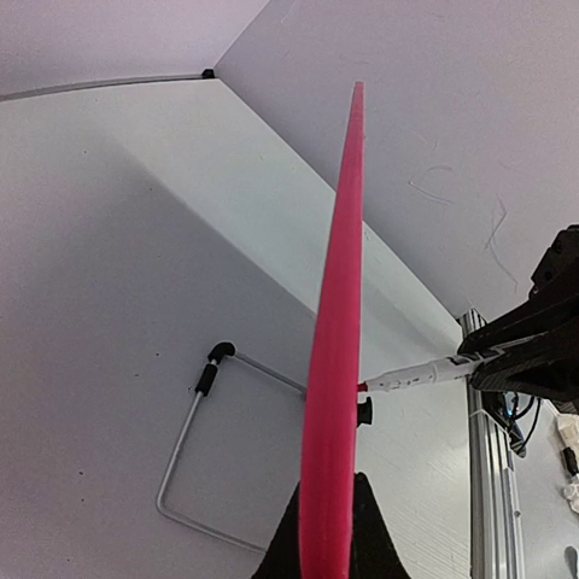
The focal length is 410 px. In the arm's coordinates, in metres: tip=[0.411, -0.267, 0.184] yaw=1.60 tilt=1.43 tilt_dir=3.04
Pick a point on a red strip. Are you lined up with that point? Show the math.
Red strip: pixel (334, 368)
Where the gripper would land if it went straight down: (124, 568)
Offset right in the image ~ -0.034 m (measured in the arm's xy plane; from this camera angle, the point appears right of the landing spot)
Offset up in the image ~ -0.006 m (measured in the arm's xy plane; from this camera angle, the point appears above the landing spot)
Image right, in the arm's axes = (cos(yaw), sin(yaw)) = (cos(1.60), sin(1.60)) = (-0.029, 1.000)
Image up, in the arm's axes = (-sin(yaw), cos(yaw)) = (-1.000, -0.029)
Move = offset right * image right + offset up * image up = -0.034 * (-0.029, 1.000) + (-0.006) * (-1.000, -0.029) = (0.007, -0.034) m
New position = tip + move = (0.411, -0.267) + (0.007, -0.034) = (0.418, -0.301) m
Length of the move = sqrt(0.007**2 + (-0.034)**2) = 0.035 m
Lined up (within 0.02 m)? 0.035 >= 0.02, so no
